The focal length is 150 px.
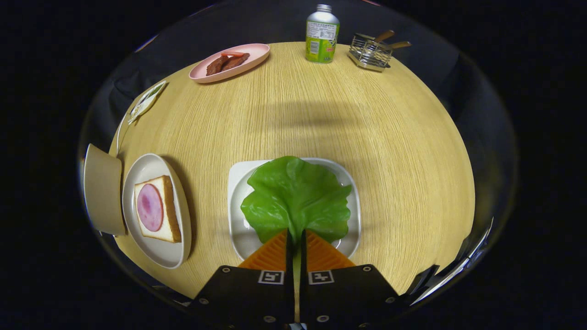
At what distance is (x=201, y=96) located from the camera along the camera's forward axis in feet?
0.722

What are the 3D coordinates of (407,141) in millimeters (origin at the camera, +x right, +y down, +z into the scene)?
(170, -52, 186)

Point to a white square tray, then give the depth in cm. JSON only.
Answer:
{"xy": [238, 215], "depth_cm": 15.2}

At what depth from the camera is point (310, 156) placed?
0.179 m

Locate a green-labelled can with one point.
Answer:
(321,34)

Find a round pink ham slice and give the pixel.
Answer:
(150,206)

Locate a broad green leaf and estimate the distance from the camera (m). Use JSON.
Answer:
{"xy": [295, 197], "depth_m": 0.142}

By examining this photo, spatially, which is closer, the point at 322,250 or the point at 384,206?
the point at 322,250

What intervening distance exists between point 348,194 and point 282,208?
6.9 cm

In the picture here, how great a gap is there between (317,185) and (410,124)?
21.4cm

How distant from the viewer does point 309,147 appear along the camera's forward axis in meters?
0.183

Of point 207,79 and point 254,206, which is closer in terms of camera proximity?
point 254,206

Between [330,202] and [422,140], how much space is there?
0.210 meters

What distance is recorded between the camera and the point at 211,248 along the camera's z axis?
0.464 feet

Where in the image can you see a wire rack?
(370, 52)

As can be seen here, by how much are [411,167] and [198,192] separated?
29.7 cm

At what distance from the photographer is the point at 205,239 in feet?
0.476

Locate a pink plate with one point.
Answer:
(256, 55)

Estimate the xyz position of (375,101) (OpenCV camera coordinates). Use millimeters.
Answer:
(134, -137, 209)

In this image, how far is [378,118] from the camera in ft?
0.650

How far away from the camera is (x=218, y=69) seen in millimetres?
210

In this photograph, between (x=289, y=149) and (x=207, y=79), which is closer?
(x=289, y=149)

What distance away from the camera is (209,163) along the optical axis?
0.177 m
